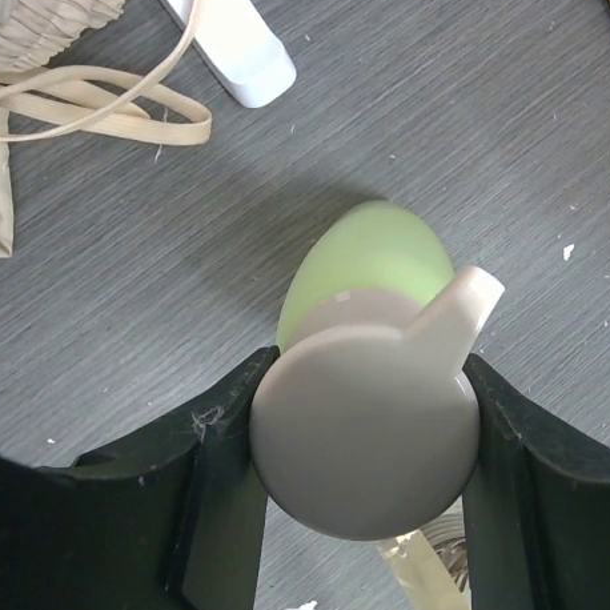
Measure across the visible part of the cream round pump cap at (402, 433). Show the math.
Actual size ≈ 4.4 cm
Edges: (356, 324), (437, 515)
Size in pixels = √((437 − 356)² + (515 − 324)²) = 207 px
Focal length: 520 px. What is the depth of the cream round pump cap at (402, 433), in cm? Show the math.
Depth = focal length × actual size ÷ size in pixels = 520 × 4.4 ÷ 207 = 11.1 cm
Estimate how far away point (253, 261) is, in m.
0.27
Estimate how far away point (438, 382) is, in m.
0.10
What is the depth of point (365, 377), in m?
0.10
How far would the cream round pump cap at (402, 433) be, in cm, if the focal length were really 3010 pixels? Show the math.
Depth = focal length × actual size ÷ size in pixels = 3010 × 4.4 ÷ 207 = 64.0 cm
